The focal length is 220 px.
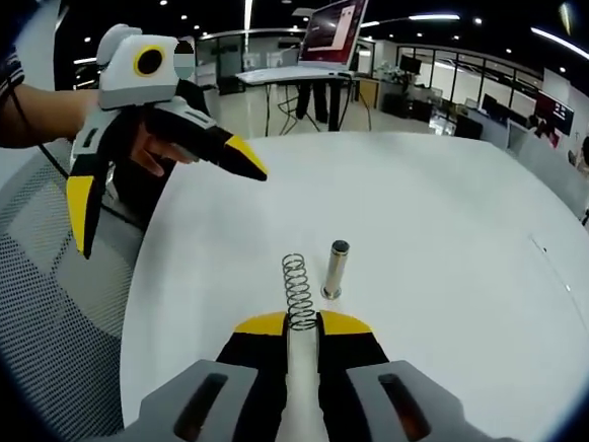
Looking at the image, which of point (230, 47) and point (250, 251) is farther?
point (230, 47)

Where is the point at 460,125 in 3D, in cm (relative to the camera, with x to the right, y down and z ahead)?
(333.8, -192.7, 302.4)

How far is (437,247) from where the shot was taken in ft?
0.677

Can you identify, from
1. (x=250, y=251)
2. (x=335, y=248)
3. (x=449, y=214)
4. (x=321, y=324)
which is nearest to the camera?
(x=321, y=324)

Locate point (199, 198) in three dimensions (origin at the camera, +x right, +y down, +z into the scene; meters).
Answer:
(-0.137, -0.033, 0.286)

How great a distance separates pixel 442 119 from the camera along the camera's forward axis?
382.2cm

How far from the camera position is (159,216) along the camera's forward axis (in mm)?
256

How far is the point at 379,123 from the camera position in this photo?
351.3cm

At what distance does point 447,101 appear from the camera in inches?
142.71

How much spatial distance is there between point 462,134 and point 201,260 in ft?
15.845

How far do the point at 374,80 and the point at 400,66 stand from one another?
781 millimetres

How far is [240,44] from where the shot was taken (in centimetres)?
387.8

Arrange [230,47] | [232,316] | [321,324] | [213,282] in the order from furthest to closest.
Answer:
[230,47]
[213,282]
[232,316]
[321,324]

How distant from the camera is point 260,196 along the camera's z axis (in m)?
0.286

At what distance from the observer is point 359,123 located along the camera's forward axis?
337.3cm

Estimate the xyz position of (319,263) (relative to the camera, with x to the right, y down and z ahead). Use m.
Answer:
(0.024, 0.039, 0.198)

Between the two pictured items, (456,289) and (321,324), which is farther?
(456,289)

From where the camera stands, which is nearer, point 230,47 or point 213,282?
point 213,282

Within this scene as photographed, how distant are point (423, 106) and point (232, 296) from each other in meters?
5.458

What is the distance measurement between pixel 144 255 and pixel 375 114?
5.081m

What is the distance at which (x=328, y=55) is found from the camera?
1.550 feet

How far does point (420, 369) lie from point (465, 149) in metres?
0.712

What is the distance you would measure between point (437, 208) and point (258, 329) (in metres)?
0.296
